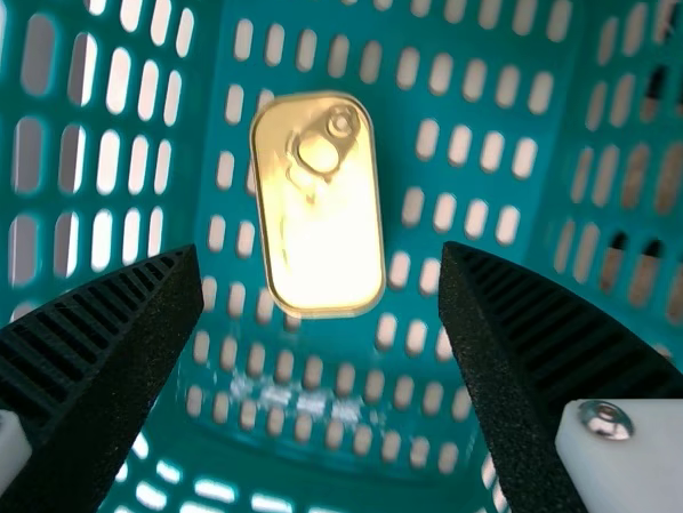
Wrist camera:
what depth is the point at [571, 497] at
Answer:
6.4 cm
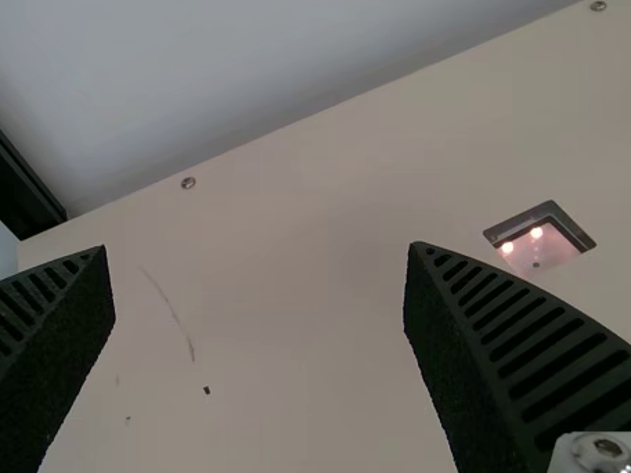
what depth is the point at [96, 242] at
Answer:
47.3 cm
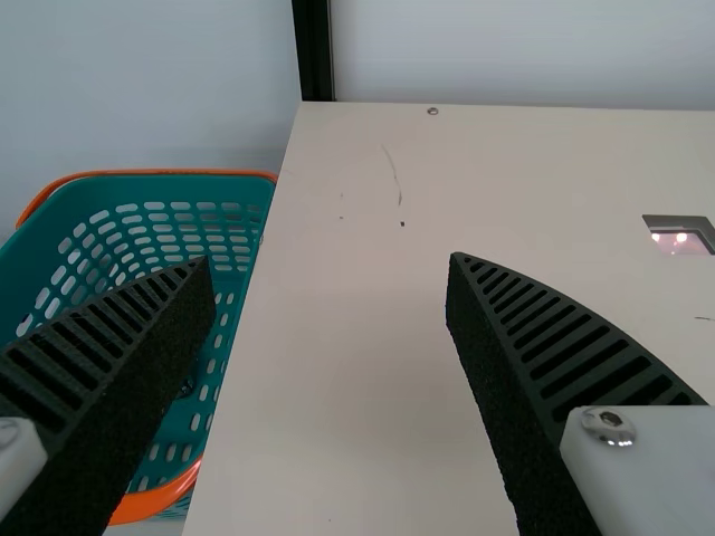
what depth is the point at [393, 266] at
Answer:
37.7 cm
